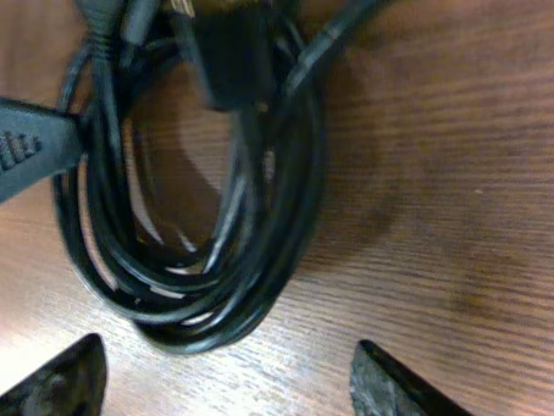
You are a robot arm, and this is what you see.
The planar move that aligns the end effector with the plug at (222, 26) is 0.1 centimetres to the left and 7.3 centimetres up.
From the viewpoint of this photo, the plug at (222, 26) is 7.2 centimetres away.
